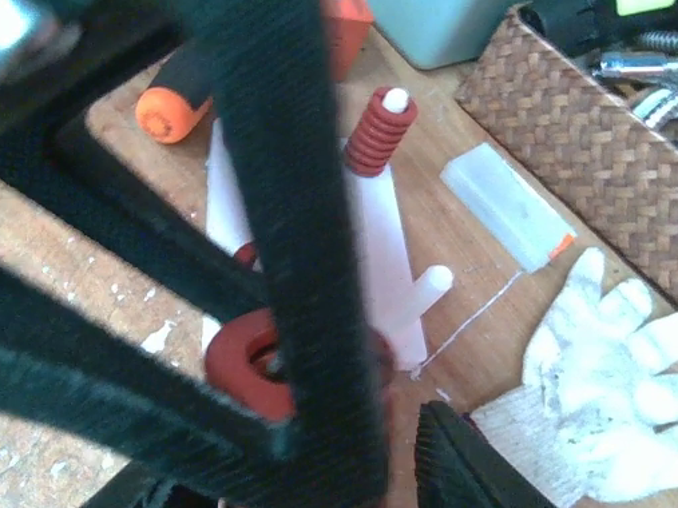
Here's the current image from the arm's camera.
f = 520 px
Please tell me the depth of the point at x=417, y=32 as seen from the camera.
42.2 centimeters
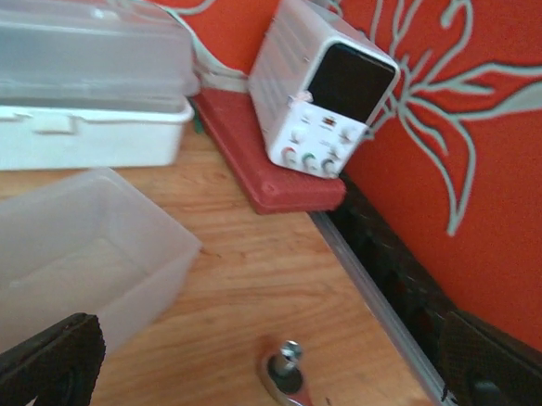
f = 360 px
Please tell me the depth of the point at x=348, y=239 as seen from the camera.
44.7 centimeters
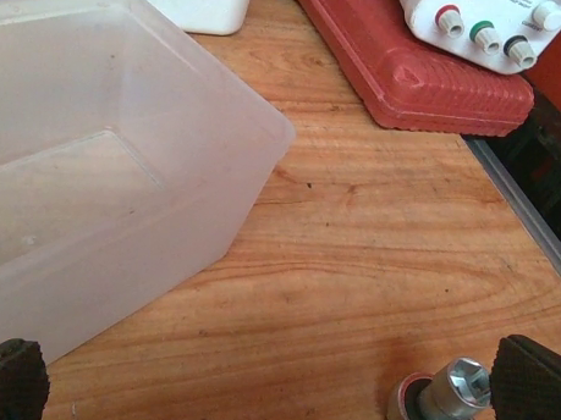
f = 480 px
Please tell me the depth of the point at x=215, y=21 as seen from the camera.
30.7 centimeters
